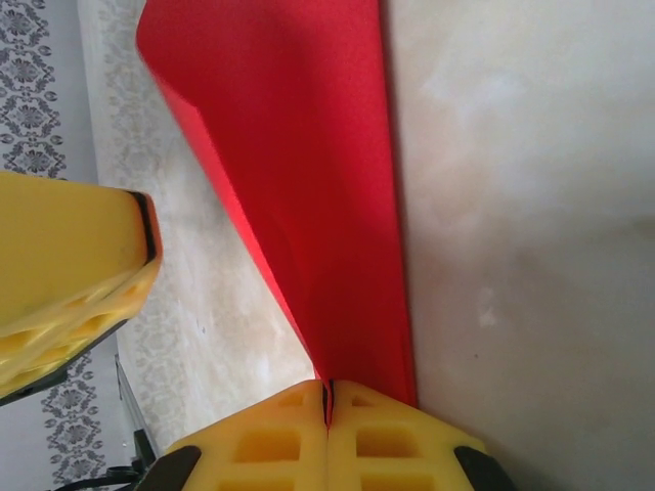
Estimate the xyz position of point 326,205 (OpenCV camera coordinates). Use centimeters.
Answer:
(0.0, -1.0, 8.7)

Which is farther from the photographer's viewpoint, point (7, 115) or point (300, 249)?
point (7, 115)

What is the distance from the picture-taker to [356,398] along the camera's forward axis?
81mm

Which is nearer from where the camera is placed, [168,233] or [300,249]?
[300,249]

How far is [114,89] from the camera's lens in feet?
1.138

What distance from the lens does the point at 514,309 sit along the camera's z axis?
0.061 m

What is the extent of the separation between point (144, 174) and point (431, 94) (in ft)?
0.845

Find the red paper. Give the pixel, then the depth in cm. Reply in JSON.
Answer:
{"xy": [307, 174], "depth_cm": 9.0}

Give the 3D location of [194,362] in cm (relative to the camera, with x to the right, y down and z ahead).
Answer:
(-7.4, 6.3, 22.5)

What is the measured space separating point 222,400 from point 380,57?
0.555ft

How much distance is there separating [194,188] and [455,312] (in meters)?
0.149

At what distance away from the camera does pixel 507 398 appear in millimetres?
64

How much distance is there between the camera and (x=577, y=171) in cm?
5.1

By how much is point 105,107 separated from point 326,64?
40.5 cm

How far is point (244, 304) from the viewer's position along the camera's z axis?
0.152 meters

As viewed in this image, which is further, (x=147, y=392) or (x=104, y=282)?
(x=147, y=392)

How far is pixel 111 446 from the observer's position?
64.7 cm

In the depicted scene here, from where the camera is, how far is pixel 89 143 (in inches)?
22.95
